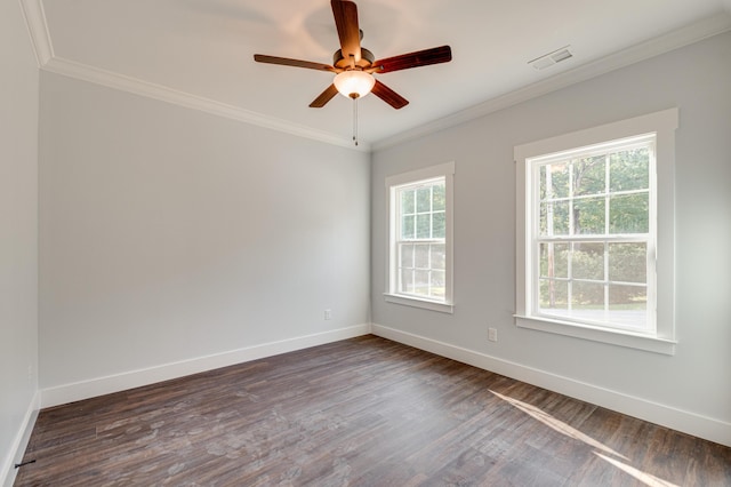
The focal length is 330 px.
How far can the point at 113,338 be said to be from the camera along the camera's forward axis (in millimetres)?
2846

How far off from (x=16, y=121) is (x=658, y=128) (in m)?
4.18

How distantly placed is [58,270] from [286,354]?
2225mm

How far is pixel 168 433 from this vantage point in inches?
88.3

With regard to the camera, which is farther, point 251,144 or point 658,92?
point 251,144

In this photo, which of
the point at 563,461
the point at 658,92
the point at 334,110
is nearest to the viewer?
the point at 563,461

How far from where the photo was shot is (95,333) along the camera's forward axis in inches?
109

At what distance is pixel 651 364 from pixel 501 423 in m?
1.16

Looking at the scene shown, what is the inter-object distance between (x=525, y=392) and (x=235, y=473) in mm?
2357

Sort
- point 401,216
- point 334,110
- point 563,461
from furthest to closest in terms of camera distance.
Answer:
point 401,216
point 334,110
point 563,461

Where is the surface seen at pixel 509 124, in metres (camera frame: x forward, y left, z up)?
(3.21, -1.41, 1.17)

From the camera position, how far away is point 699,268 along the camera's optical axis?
7.20 ft

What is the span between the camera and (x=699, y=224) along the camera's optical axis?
2.20 metres

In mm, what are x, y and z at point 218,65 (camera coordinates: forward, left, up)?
(2676, 1194, 1445)

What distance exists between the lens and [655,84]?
238 centimetres

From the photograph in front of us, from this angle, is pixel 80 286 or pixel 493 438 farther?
pixel 80 286

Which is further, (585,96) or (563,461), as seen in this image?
(585,96)

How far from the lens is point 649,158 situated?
247 centimetres

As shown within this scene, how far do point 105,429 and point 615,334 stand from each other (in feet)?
12.4

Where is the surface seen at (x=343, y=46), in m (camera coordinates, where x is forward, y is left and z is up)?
(1.90, 0.13, 1.14)

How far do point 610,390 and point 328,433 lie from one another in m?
2.19

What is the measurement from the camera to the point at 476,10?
6.79ft

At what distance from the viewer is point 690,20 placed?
2133 millimetres
